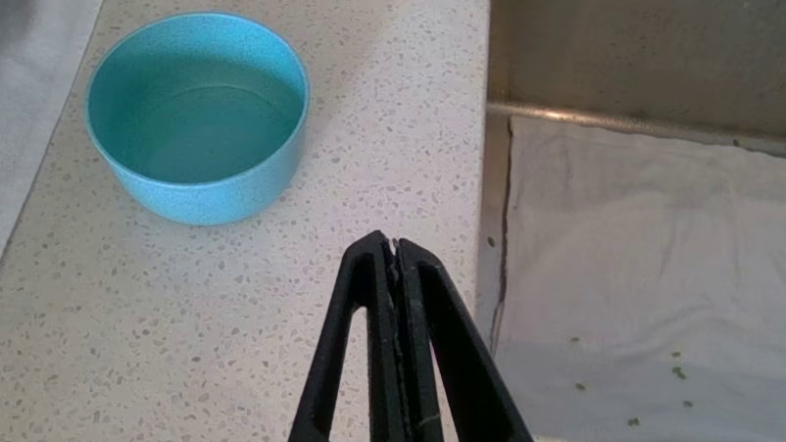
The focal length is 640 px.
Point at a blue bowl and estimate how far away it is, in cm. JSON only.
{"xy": [198, 115], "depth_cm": 35.2}
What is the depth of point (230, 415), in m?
0.301
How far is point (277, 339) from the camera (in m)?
0.314
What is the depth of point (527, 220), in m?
0.566
